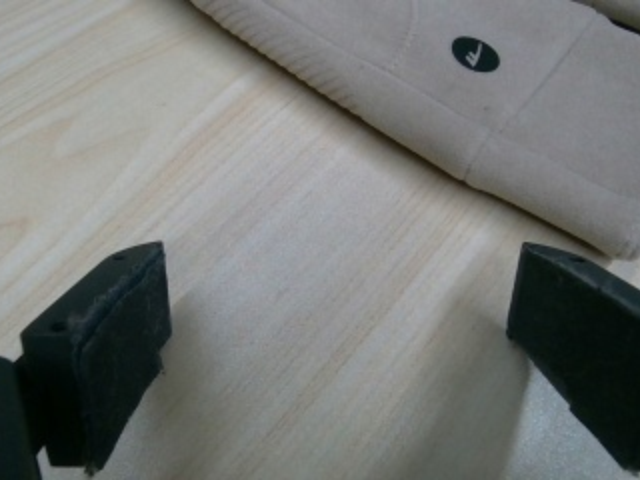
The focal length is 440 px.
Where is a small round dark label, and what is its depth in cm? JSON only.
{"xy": [475, 55], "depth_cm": 13.0}
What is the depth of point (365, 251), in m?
0.115
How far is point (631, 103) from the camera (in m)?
0.126
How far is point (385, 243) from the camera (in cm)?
11.6
